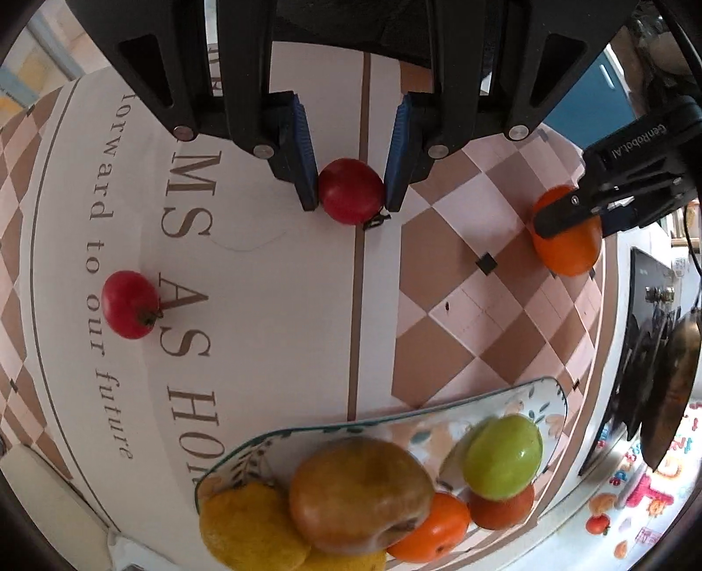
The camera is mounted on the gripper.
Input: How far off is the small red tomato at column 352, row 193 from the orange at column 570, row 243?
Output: 13.0 cm
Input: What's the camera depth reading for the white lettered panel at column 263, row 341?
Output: 12.3 cm
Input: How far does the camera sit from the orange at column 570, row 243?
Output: 12.0 cm
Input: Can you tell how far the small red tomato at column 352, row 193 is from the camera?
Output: 10.4 cm
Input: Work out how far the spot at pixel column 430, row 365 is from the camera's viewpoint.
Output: 14.5 cm
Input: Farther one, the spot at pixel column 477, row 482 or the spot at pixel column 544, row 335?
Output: The spot at pixel column 544, row 335
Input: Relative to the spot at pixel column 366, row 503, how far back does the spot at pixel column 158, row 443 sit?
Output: 3.0 cm
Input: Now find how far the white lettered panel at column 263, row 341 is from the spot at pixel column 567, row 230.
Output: 16.9 cm
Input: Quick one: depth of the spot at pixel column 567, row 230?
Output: 11.1 cm
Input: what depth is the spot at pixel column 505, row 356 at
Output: 16.1 cm
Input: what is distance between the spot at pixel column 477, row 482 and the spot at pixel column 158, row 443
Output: 19.2 cm
